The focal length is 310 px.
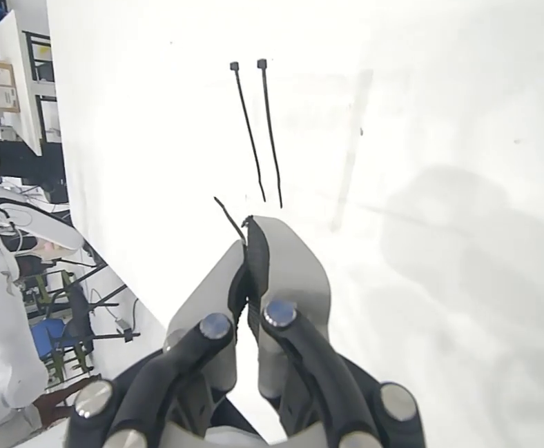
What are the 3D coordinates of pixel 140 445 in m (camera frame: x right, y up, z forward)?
(-0.025, -0.042, 0.055)

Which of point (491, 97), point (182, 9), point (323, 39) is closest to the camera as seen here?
point (491, 97)

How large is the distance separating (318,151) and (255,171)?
0.229 ft

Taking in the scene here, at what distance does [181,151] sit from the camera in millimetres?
348

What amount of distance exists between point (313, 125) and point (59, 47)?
0.654 m

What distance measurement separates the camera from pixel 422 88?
0.152 meters

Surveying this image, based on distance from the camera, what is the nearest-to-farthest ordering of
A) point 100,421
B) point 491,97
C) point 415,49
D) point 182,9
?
point 100,421
point 491,97
point 415,49
point 182,9

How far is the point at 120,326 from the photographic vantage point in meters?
2.659

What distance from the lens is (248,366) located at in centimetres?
30.1

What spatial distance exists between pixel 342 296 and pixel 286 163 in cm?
10.3

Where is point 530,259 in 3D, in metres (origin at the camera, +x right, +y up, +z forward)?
(0.107, -0.015, 0.128)

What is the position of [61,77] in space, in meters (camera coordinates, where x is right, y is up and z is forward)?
(-0.432, 0.298, 0.640)

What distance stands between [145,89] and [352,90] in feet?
0.992

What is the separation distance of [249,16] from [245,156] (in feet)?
0.334

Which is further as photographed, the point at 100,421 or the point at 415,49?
the point at 415,49

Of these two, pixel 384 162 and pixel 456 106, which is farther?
pixel 384 162

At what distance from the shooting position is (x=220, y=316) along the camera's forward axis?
84mm

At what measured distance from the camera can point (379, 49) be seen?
16.6cm

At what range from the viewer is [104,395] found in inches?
2.68

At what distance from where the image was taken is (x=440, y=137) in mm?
149

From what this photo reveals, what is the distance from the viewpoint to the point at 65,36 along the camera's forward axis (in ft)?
1.859

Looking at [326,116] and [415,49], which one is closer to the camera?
[415,49]

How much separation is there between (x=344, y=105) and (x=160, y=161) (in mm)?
277
